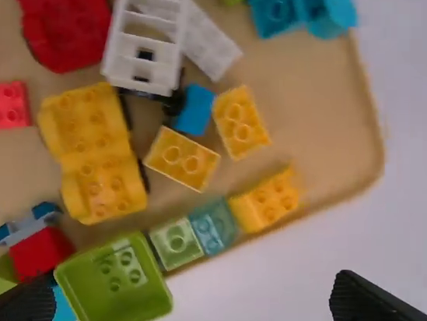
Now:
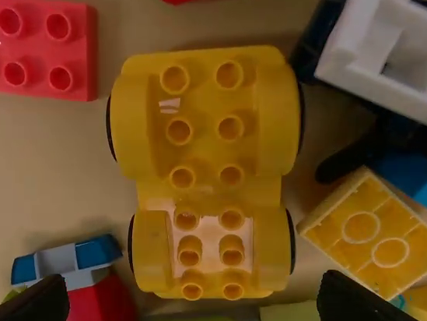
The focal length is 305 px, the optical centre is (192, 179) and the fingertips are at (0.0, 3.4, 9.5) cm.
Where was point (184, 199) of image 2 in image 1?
[83, 161]
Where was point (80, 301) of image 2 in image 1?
[39, 237]
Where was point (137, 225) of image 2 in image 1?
[63, 181]
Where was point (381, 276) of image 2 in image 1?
[192, 178]
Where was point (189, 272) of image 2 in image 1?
[97, 202]
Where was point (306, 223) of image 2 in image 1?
[147, 159]
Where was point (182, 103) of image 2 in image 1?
[70, 113]
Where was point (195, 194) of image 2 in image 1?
[89, 157]
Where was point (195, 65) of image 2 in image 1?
[73, 95]
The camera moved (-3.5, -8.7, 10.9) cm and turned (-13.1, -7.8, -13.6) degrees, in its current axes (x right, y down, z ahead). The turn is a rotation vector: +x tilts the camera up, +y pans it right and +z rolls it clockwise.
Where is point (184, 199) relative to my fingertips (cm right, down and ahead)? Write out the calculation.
In image 1: (83, 161)
Lens distortion: small
Corrected for the turn = (83, 161) rotated by (13.1, 7.8, 13.6) degrees = (139, 70)
Disparity in y = 70 - 199 = -129 px
Pixels from centre = 70 - 179 = -109 px
Depth = (focal length · move down - pixels from centre · move ahead) / disparity = (305 · (-8.7) - (-109) · 10.9) / (-129) = (-2653.5 - (-1188.1)) / (-129) = -1465.4 / (-129) = 11.4 cm
Right of the camera = (x - centre x) · depth / focal length = (184 - 192) · 11.4 / 305 = -0.3 cm
Down from the camera = (y - centre y) · depth / focal length = (199 - 179) · 11.4 / 305 = 0.7 cm
From the fingertips = (right, down, depth) - fingertips = (-0.3, 0.7, 11.4) - (0.0, 3.4, 9.5) = (-0.3, -2.7, 1.9) cm
Between the fingers? no
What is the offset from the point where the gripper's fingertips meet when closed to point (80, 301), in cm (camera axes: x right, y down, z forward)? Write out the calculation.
In image 1: (39, 237)
Lens distortion: small
Corrected for the turn = (39, 237) rotated by (13.1, 7.8, 13.6) degrees = (88, 135)
Disparity in y = 135 - 301 = -166 px
Pixels from centre = 135 - 179 = -44 px
Depth = (focal length · move down - pixels from centre · move ahead) / disparity = (305 · (-8.7) - (-44) · 10.9) / (-166) = (-2653.5 - (-479.6)) / (-166) = -2173.9 / (-166) = 13.1 cm
Right of the camera = (x - centre x) · depth / focal length = (80 - 192) · 13.1 / 305 = -4.8 cm
Down from the camera = (y - centre y) · depth / focal length = (301 - 179) · 13.1 / 305 = 5.2 cm
From the fingertips = (right, down, depth) - fingertips = (-4.8, 5.2, 13.1) - (0.0, 3.4, 9.5) = (-4.8, 1.8, 3.6) cm
Between the fingers? no
